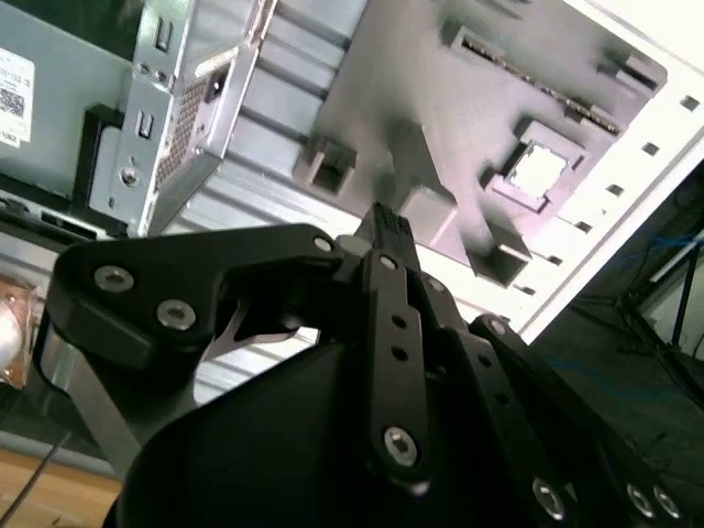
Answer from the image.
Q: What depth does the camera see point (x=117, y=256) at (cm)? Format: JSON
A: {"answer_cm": 8.0}
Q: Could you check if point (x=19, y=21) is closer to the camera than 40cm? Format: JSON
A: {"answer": true}
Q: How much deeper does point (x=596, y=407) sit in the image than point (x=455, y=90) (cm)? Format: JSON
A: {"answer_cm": 141.0}
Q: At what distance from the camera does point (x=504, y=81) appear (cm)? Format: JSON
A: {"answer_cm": 32.2}
